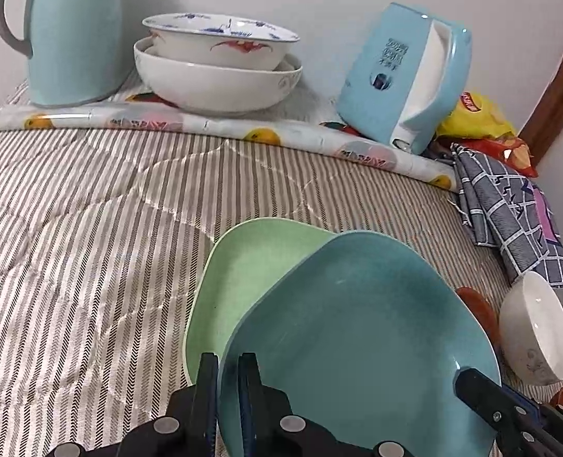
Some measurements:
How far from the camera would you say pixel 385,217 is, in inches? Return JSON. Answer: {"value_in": 12.6}
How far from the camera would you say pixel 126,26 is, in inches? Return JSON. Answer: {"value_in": 14.1}
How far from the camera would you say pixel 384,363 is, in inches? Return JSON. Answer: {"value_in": 5.9}
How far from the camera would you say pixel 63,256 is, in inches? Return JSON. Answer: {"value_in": 7.5}
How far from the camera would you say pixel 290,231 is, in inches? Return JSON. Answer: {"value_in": 8.6}
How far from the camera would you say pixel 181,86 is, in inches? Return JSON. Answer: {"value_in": 10.9}
